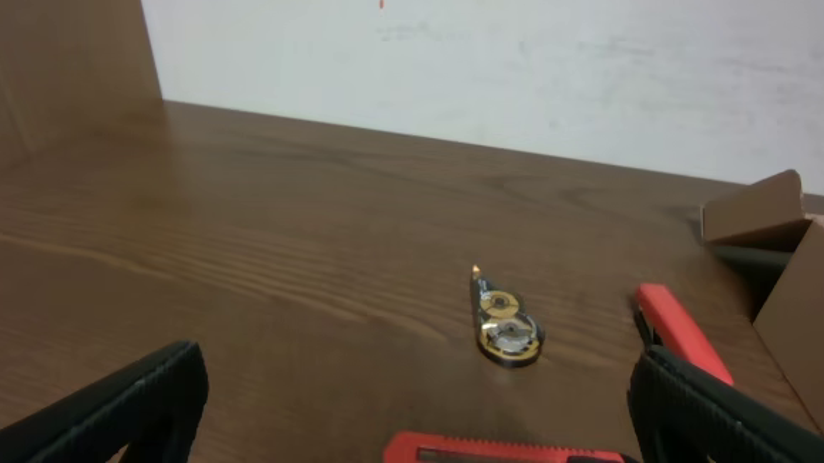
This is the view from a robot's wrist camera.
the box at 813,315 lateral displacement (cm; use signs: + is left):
-25.7
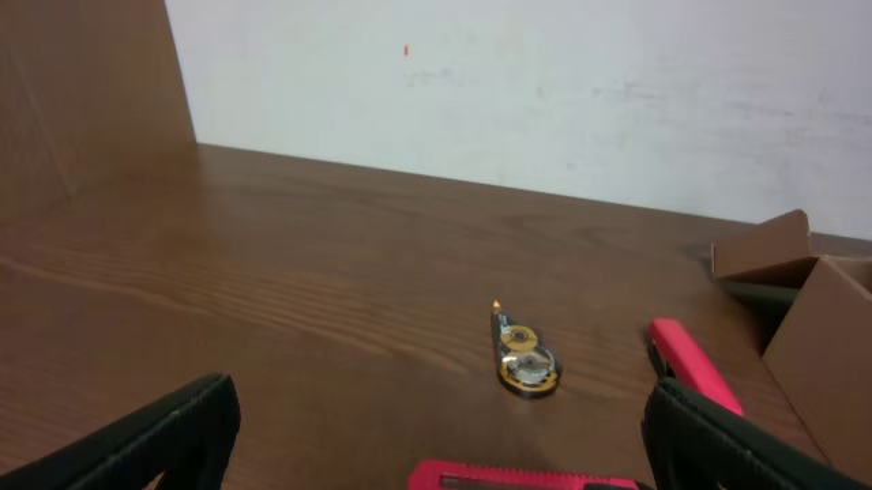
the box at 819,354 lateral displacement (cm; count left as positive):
-25.7
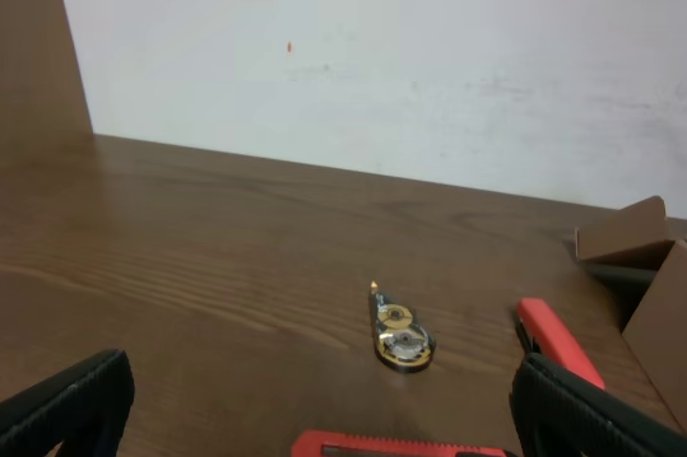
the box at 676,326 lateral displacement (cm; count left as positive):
-25.7
